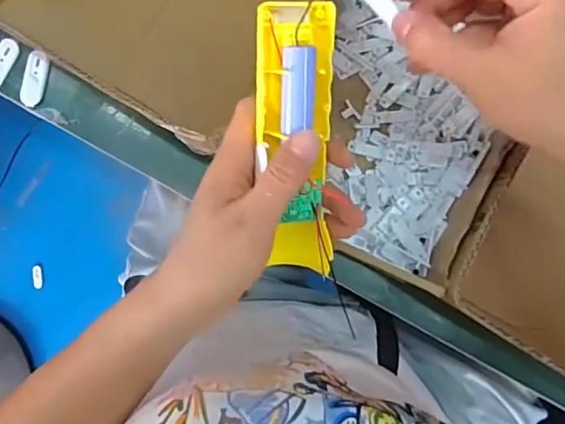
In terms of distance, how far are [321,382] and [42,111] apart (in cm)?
30.9

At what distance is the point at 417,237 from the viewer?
0.407 m

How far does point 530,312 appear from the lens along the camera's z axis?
44.6 centimetres

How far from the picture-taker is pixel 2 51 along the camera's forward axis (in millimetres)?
392

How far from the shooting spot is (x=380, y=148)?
425 mm

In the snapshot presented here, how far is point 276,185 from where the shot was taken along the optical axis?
26.6 cm

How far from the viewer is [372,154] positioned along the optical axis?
0.426 metres

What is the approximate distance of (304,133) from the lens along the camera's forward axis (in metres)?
0.273

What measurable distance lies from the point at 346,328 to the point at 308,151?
0.264 m

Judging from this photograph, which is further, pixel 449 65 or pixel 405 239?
pixel 405 239

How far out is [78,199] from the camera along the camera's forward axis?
1150 mm

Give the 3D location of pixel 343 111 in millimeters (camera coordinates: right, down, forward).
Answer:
(47, -86, 421)

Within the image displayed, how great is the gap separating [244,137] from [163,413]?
0.152 metres

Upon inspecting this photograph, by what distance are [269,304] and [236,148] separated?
9.80 inches

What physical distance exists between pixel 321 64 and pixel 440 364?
41.2 cm

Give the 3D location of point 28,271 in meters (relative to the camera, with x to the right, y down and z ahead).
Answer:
(-0.589, 0.135, 1.082)

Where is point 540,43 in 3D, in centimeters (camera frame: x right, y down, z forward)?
(11.8, -8.2, 25.4)

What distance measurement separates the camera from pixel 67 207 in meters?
1.132

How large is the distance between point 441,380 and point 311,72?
425 millimetres
